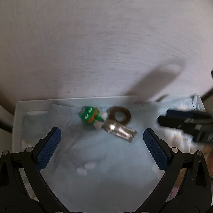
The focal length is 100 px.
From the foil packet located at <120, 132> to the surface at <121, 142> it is one inch.
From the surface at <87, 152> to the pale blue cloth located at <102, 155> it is one inch.
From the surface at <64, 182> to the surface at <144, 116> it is nine inches.
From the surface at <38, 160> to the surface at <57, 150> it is five inches.
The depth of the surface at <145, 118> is nine inches.
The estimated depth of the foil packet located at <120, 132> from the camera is eight inches.
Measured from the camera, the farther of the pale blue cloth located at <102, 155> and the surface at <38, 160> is the pale blue cloth located at <102, 155>.
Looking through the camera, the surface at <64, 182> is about five inches away.
